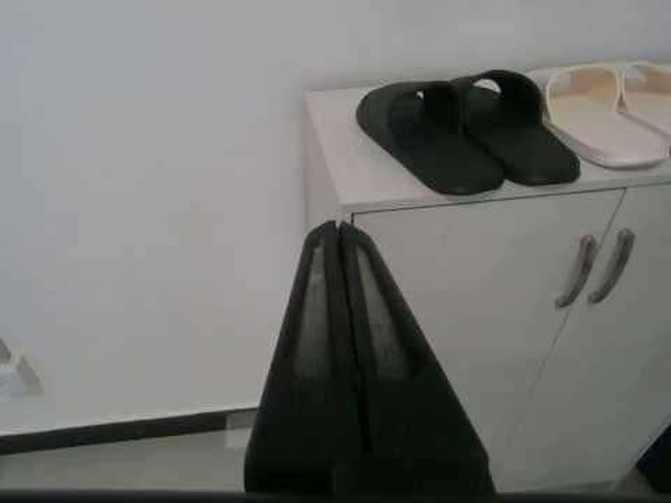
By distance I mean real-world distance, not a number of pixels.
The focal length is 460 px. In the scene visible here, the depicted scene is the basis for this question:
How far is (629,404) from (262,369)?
0.492m

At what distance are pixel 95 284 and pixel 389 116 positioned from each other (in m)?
0.438

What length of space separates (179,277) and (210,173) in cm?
15.7

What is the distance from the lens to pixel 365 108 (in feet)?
1.231

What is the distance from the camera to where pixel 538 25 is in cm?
49.1

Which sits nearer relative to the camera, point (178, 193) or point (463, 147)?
point (463, 147)

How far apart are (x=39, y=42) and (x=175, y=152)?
0.157 meters

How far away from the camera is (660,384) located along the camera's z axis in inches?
20.52

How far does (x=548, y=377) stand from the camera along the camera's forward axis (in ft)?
1.572

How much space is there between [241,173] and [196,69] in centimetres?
12.2

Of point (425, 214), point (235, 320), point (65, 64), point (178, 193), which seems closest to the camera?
point (425, 214)

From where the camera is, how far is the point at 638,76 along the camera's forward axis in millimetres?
460

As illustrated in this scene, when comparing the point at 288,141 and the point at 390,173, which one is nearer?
the point at 390,173

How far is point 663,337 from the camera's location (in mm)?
464

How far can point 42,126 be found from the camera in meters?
0.442

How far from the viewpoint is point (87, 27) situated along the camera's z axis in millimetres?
402

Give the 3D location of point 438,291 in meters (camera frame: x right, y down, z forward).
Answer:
(0.077, 0.031, 0.358)

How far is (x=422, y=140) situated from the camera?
0.343 m

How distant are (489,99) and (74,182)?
0.432 meters

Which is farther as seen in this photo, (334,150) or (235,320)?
(235,320)

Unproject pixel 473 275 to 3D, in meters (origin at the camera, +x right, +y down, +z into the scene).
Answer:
(0.103, 0.019, 0.356)

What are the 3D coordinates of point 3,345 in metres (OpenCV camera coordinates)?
(-0.467, 0.133, 0.598)

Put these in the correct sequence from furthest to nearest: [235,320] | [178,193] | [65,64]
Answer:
[235,320], [178,193], [65,64]
